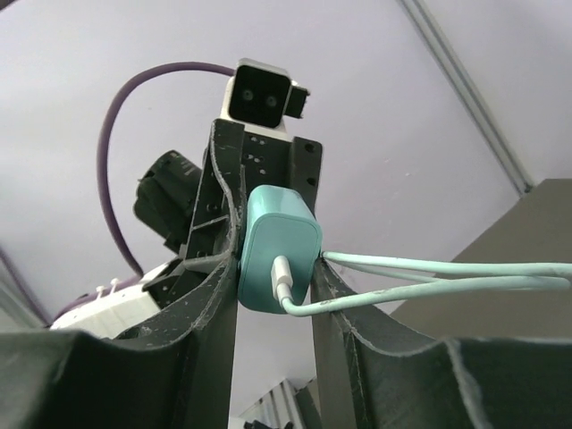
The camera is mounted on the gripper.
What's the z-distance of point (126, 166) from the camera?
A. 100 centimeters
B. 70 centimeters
B.
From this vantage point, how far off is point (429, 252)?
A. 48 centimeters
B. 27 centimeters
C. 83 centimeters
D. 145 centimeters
C.
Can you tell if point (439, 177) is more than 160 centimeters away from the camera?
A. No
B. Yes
A.
